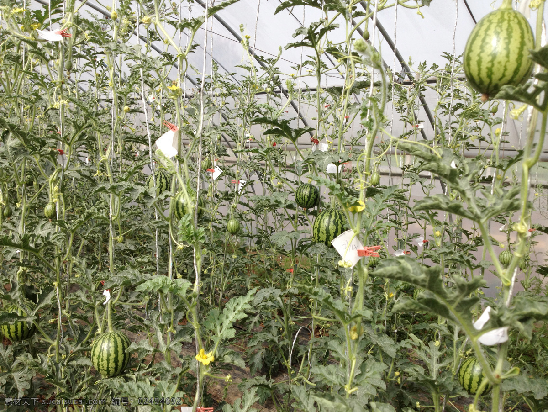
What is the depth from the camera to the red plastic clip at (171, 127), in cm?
135.0
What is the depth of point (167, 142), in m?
1.288
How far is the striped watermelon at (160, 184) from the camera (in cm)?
199.3
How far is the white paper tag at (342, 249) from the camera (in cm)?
112.5
